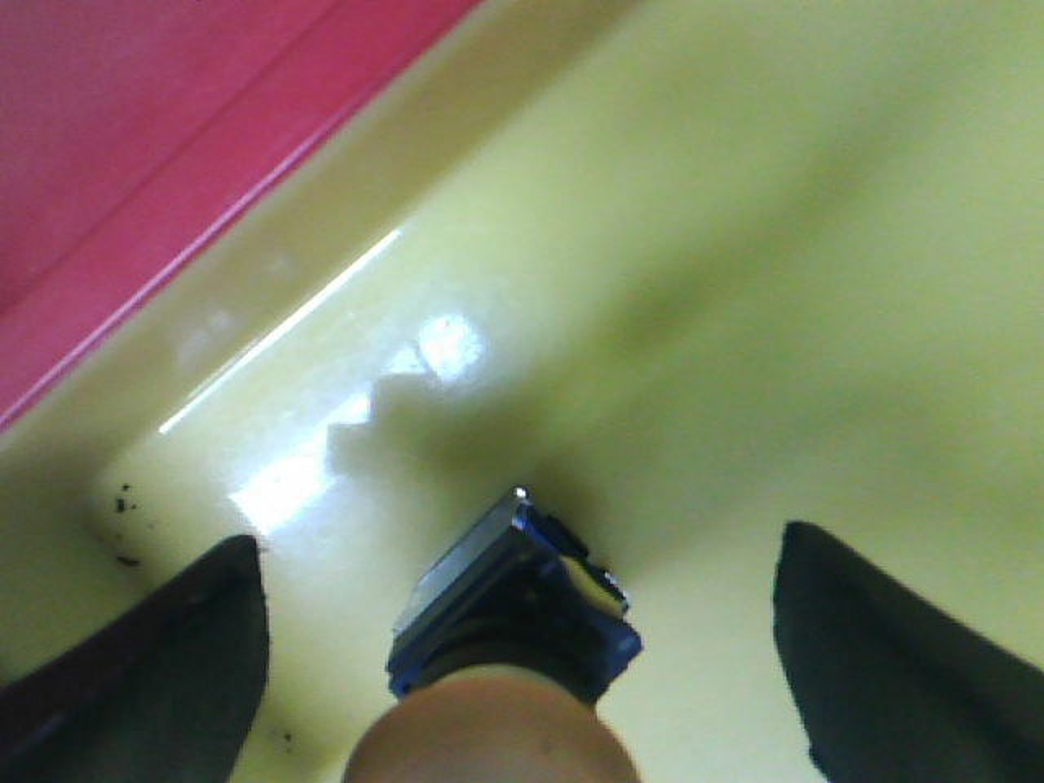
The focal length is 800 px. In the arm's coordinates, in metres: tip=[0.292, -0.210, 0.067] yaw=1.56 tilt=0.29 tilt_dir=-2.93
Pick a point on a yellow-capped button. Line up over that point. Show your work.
Yellow-capped button: at (514, 627)
Where the gripper would land: (542, 557)
Offset right in the image: about -0.005 m
Offset up in the image: about -0.011 m
Image right, in the arm's axes = (cos(yaw), sin(yaw)) = (cos(1.56), sin(1.56)) = (0.011, 1.000)
Image up, in the arm's axes = (-sin(yaw), cos(yaw)) = (-1.000, 0.011)
Move = offset right * image right + offset up * image up = -0.005 * (0.011, 1.000) + (-0.011) * (-1.000, 0.011) = (0.011, -0.005) m
Goal = tip + move = (0.292, -0.210) + (0.011, -0.005) = (0.303, -0.215) m
Length of the move = sqrt(0.011^2 + (-0.005)^2) = 0.012 m
Lined up already (within 0.02 m)? 0.012 < 0.02, so yes
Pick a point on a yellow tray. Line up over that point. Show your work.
Yellow tray: at (734, 294)
Where the gripper would land: (542, 557)
Offset right in the image: about 0.039 m
Offset up in the image: about 0.043 m
Image right, in the arm's axes = (cos(yaw), sin(yaw)) = (cos(1.56), sin(1.56)) = (0.011, 1.000)
Image up, in the arm's axes = (-sin(yaw), cos(yaw)) = (-1.000, 0.011)
Move = offset right * image right + offset up * image up = 0.039 * (0.011, 1.000) + 0.043 * (-1.000, 0.011) = (-0.043, 0.039) m
Goal = tip + move = (0.292, -0.210) + (-0.043, 0.039) = (0.249, -0.171) m
Length of the move = sqrt((-0.043)^2 + 0.039^2) = 0.058 m
Lined up already (within 0.02 m)? 0.058 >= 0.02, so no
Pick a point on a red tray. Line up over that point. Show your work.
Red tray: at (149, 147)
Where the gripper would land: (542, 557)
Offset right in the image: about -0.079 m
Offset up in the image: about 0.075 m
Image right, in the arm's axes = (cos(yaw), sin(yaw)) = (cos(1.56), sin(1.56)) = (0.011, 1.000)
Image up, in the arm's axes = (-sin(yaw), cos(yaw)) = (-1.000, 0.011)
Move = offset right * image right + offset up * image up = -0.079 * (0.011, 1.000) + 0.075 * (-1.000, 0.011) = (-0.076, -0.078) m
Goal = tip + move = (0.292, -0.210) + (-0.076, -0.078) = (0.216, -0.288) m
Length of the move = sqrt((-0.076)^2 + (-0.078)^2) = 0.109 m
Lined up already (within 0.02 m)? 0.109 >= 0.02, so no
